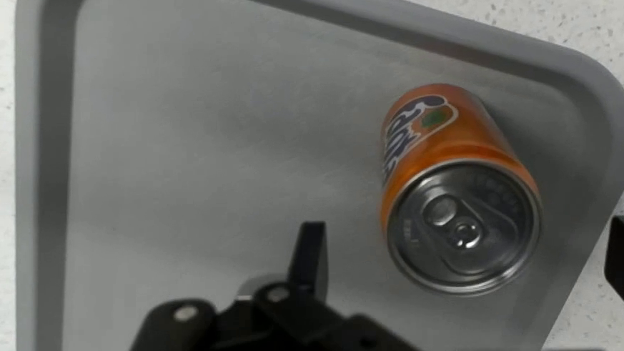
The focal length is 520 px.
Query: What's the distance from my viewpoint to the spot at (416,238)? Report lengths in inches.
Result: 7.1 inches
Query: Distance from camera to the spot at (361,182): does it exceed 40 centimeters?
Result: nope
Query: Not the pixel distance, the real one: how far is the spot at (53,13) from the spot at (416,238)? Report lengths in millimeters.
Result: 204 millimeters
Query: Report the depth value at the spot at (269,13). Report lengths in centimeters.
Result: 26.0 centimeters
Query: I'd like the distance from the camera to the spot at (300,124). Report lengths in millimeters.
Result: 279 millimeters
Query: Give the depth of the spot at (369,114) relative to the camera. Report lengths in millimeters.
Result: 272 millimeters
